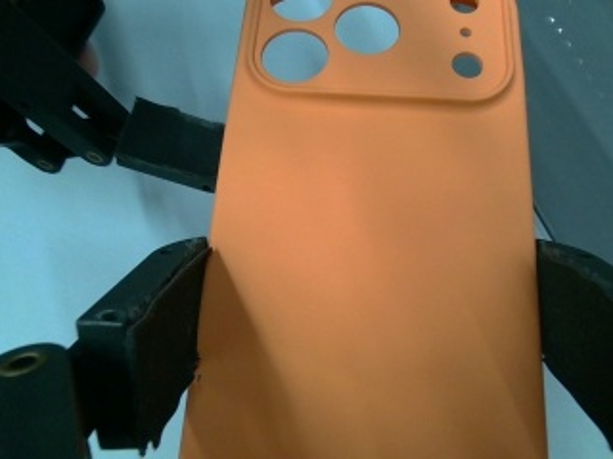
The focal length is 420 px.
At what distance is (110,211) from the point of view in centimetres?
18.5

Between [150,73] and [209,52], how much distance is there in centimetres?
3.0

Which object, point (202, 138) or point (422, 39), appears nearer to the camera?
point (422, 39)

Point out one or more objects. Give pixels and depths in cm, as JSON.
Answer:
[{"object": "orange phone case", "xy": [370, 238], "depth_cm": 8.8}]

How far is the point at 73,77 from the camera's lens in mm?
112

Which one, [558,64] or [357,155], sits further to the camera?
[558,64]

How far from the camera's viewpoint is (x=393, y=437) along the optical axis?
0.263 ft

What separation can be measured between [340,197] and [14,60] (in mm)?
85

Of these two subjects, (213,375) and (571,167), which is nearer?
(213,375)

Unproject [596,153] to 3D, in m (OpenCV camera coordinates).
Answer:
(0.125, -0.033, 0.173)

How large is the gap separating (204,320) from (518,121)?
8.1cm

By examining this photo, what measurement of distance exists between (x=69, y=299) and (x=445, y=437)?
0.520ft

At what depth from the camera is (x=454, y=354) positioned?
8.2 cm

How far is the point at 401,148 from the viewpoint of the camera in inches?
3.57

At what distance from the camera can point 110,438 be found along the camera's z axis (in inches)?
2.48

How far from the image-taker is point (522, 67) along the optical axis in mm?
92

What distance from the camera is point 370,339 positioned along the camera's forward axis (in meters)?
0.084

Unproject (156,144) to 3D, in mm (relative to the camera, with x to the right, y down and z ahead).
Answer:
(-46, -26, 131)
